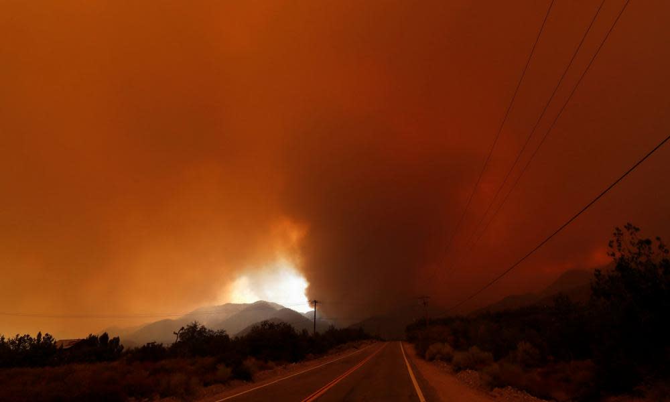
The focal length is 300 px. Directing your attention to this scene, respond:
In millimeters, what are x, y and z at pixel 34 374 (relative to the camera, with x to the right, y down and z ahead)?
(-19992, 11567, 20000)

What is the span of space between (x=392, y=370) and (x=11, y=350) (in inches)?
2005

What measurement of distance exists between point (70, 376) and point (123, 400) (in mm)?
4884

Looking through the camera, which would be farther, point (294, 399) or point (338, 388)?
point (338, 388)

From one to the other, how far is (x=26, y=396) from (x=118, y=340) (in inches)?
2456

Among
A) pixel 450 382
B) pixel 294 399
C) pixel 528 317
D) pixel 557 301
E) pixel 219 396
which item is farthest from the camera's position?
pixel 528 317

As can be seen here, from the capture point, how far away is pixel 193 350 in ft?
104

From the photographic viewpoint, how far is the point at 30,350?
1486 inches

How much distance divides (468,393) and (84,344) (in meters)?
70.0

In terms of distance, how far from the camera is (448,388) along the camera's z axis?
14.6 metres

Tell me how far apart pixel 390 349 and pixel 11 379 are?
5089 cm

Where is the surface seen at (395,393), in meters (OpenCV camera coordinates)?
(2.54, 8.08, 12.61)

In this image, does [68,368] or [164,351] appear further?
[164,351]

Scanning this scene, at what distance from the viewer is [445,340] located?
41750 millimetres

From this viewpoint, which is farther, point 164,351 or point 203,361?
point 164,351

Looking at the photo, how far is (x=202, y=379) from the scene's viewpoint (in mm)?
17578

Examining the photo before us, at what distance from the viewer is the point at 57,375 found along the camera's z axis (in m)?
17.4

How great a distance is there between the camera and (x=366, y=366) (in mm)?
25859

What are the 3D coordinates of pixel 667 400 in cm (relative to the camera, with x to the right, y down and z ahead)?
(973, 585, 880)

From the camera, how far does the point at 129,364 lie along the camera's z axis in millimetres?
24984

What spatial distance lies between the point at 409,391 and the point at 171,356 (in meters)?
28.1

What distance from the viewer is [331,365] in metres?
27.8

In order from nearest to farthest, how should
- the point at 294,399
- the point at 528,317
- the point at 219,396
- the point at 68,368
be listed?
the point at 294,399
the point at 219,396
the point at 68,368
the point at 528,317
